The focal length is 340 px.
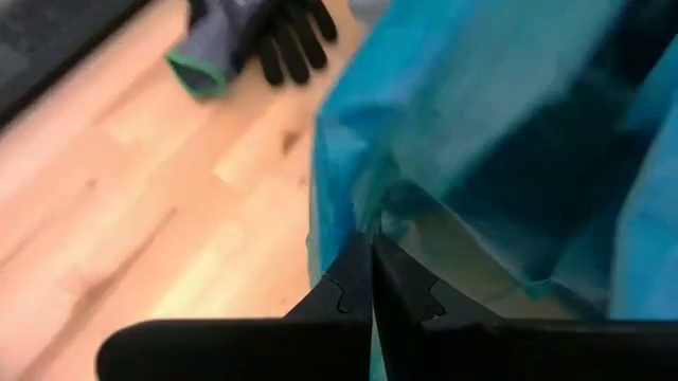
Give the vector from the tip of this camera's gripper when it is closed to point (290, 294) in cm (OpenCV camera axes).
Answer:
(-5.5, 6.9, 19.1)

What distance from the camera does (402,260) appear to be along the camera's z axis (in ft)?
0.280

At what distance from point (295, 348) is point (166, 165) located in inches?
13.23

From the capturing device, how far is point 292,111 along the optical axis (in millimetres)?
348

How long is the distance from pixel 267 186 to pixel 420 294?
0.273 metres

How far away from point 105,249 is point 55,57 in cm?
20.1

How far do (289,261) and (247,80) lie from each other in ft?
0.628

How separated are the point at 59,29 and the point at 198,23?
14.1cm

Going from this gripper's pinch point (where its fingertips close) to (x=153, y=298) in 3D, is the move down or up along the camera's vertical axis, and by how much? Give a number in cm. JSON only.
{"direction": "down", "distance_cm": 7.1}

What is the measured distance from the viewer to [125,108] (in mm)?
339

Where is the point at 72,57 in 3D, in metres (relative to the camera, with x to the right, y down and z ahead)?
(-0.271, -0.138, 0.341)

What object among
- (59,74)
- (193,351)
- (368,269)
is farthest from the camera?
(59,74)

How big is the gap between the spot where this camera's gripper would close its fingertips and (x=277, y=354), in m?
0.076

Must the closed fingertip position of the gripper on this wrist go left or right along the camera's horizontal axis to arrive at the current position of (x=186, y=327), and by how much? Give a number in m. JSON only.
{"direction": "left", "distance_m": 0.026}

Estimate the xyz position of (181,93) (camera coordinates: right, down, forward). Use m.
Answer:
(-0.163, -0.103, 0.347)

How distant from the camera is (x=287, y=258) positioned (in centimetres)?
30.9

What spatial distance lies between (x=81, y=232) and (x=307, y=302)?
13.05 inches

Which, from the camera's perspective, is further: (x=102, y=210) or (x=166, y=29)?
(x=166, y=29)

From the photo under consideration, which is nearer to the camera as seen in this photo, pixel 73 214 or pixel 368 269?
pixel 368 269

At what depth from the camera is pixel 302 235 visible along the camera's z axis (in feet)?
1.032

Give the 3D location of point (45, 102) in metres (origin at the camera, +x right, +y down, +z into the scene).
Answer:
(-0.294, -0.092, 0.336)

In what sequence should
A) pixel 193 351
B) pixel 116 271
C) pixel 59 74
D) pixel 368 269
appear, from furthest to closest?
pixel 59 74
pixel 116 271
pixel 368 269
pixel 193 351

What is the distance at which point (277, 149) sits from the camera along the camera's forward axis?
13.24 inches

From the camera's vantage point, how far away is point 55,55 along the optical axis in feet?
1.105

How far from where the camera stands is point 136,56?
0.356m

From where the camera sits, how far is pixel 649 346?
36 millimetres

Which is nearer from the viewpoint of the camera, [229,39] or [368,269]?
[368,269]
